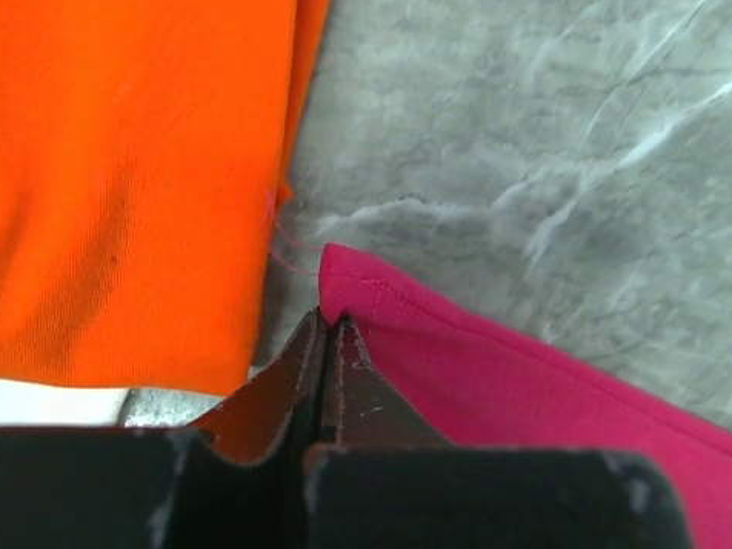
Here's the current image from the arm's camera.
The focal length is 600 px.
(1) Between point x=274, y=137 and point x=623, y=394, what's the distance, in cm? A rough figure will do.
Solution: 13
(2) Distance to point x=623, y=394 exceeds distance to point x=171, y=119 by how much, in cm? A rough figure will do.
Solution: 6
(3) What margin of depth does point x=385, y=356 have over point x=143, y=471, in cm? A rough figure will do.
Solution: 14
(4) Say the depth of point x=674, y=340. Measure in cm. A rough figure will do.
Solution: 19
